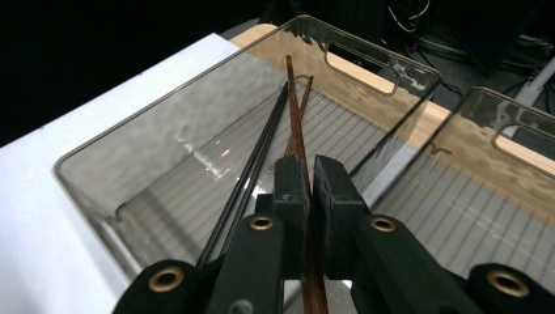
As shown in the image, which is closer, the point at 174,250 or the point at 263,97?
the point at 174,250

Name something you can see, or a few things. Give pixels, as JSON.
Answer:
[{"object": "brown chopstick", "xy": [296, 104]}]

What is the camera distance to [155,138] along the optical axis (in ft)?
0.795

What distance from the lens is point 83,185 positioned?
21.1 cm

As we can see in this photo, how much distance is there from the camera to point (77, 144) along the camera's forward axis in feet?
0.986

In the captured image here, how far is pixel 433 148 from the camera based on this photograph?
27.1 cm

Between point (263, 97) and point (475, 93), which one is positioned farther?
point (263, 97)

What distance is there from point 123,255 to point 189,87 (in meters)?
0.141

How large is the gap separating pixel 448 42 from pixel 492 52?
1.015ft

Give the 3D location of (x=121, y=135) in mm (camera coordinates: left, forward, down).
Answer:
(120, 218, -17)

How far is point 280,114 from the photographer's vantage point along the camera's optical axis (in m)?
0.310

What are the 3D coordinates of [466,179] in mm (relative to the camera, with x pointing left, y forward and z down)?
(-170, 254, 21)

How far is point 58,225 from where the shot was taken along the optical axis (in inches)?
9.72

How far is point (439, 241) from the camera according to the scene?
22.3 centimetres

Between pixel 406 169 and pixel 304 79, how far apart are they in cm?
20.1

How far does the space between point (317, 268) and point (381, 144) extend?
0.129 metres

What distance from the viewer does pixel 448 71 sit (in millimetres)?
1342

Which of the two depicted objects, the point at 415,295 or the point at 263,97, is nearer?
the point at 415,295
